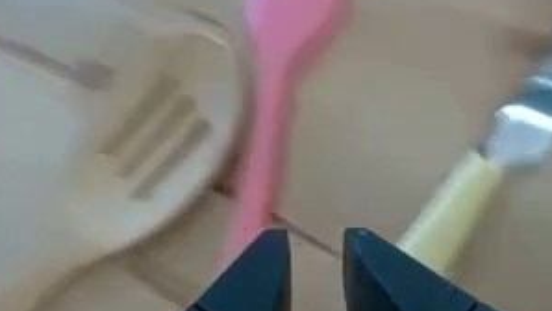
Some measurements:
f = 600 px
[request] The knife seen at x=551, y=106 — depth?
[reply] About 173 millimetres.
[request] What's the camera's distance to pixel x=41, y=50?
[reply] About 266 millimetres.
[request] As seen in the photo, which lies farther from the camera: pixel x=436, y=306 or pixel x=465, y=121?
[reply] Pixel x=465, y=121.
